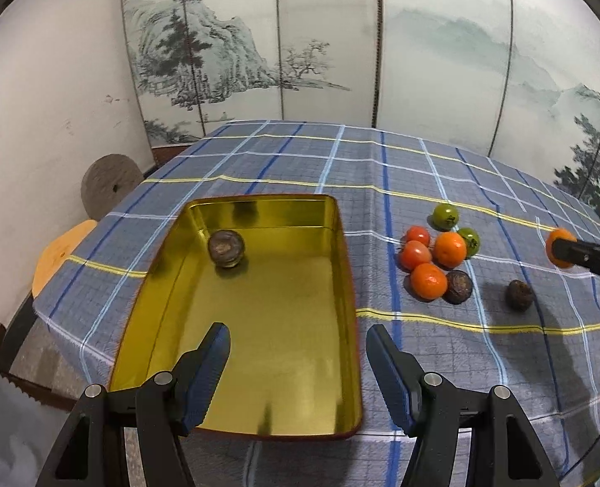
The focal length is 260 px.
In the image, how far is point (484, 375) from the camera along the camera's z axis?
0.163 m

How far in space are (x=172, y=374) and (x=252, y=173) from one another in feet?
1.282

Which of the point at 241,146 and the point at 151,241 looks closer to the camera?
the point at 151,241

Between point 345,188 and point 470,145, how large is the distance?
792 millimetres

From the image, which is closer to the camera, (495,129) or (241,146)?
(241,146)

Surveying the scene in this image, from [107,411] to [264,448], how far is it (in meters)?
0.135

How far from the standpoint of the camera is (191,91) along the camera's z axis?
45.33 inches

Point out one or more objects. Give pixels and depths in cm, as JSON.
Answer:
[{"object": "worktop", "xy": [379, 174], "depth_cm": 41.6}, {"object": "open gold tin", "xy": [338, 295], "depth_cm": 23.8}, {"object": "blue-grey checked cloth", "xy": [279, 161], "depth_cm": 45.2}, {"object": "dark brown fruit", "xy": [457, 287], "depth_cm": 21.8}]

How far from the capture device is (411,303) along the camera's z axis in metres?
0.229

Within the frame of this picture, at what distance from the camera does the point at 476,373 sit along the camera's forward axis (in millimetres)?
166

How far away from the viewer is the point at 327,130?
59.1cm

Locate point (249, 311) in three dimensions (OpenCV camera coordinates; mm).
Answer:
(-47, 62, 228)

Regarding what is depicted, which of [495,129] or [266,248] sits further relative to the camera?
[495,129]

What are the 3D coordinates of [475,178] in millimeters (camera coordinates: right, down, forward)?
(366, -142, 436)

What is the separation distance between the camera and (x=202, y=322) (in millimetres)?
218

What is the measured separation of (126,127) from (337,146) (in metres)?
1.540

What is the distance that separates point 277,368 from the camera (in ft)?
0.614

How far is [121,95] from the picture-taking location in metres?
1.149
